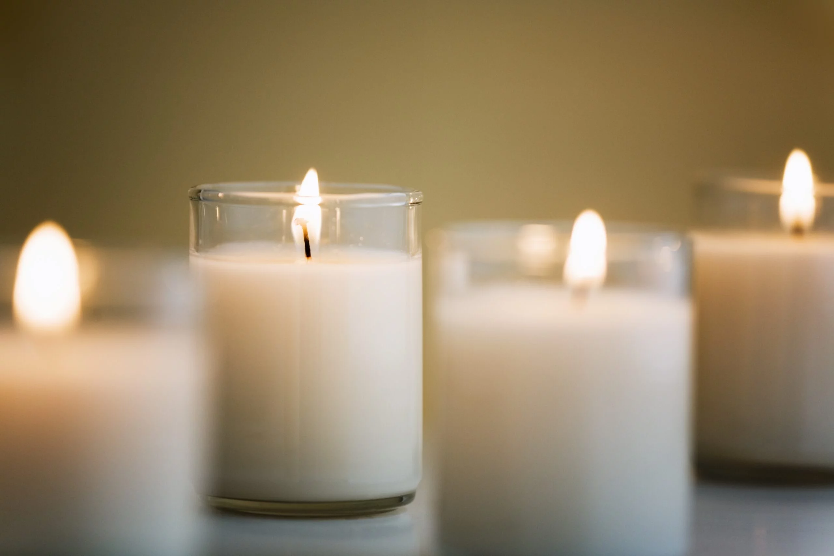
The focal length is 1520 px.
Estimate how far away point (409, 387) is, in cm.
36.2
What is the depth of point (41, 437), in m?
0.305
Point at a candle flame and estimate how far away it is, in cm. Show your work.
Position in the image: (48, 282)
Endpoints: (46, 332), (48, 222)
Apparent span = √((48 − 46)² + (332 − 222)²) = 110 px
Real span ≈ 2.3 cm
Depth = focal length × real span ÷ apparent span = 1520 × 2.3 ÷ 110 = 31.8 cm
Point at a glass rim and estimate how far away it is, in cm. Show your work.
Position in the image: (562, 227)
Endpoints: (440, 227), (685, 231)
Apparent span = √((685 − 440)² + (231 − 227)²) = 245 px
Real span ≈ 5.5 cm
Depth = focal length × real span ÷ apparent span = 1520 × 5.5 ÷ 245 = 34.1 cm
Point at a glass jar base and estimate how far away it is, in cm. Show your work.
Position in the image: (312, 507)
Endpoints: (213, 507), (414, 498)
Apparent span = √((414 − 213)² + (507 − 498)²) = 201 px
Real span ≈ 4.7 cm
Depth = focal length × real span ÷ apparent span = 1520 × 4.7 ÷ 201 = 35.5 cm
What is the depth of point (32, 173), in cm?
46.4
